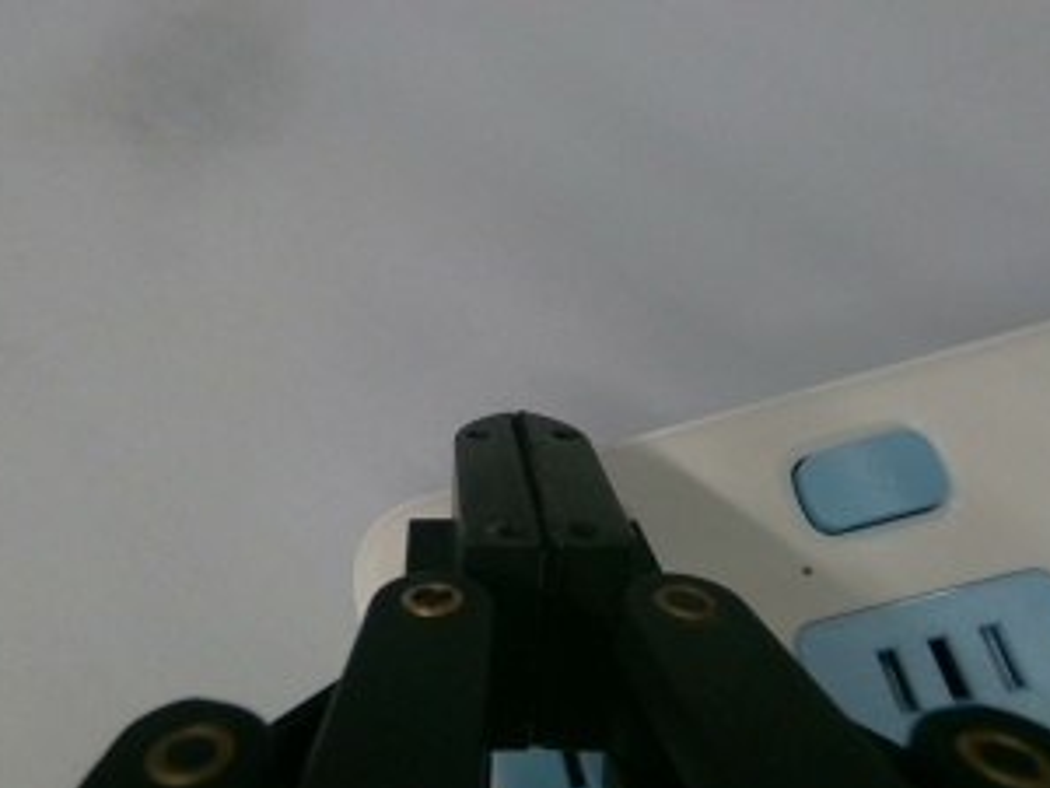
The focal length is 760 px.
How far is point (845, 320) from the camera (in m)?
0.14
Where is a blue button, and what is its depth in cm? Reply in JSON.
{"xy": [866, 474], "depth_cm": 10.3}
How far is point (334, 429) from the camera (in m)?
0.15
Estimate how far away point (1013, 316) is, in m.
0.13
